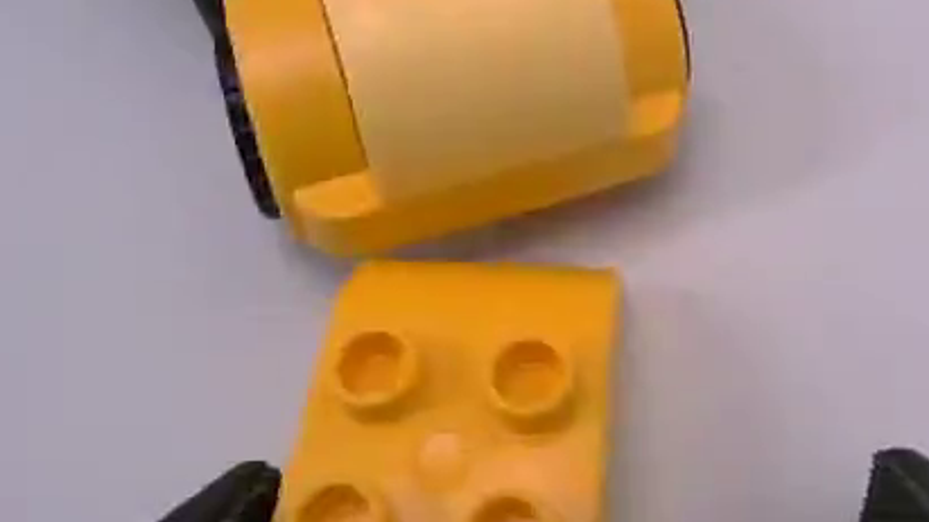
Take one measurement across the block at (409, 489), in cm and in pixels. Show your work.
True size ≈ 3.2 cm
Edges: (283, 482), (605, 502)
Size in the image = √((605 − 283)² + (502 − 482)²) = 323 px
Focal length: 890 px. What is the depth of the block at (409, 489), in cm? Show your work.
Depth = focal length × true size / size in the image = 890 × 3.2 / 323 = 8.8 cm
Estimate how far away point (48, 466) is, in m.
0.114
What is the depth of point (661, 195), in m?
0.133
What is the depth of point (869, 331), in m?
0.118
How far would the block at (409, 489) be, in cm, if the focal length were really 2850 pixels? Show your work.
Depth = focal length × true size / size in the image = 2850 × 3.2 / 323 = 28.2 cm
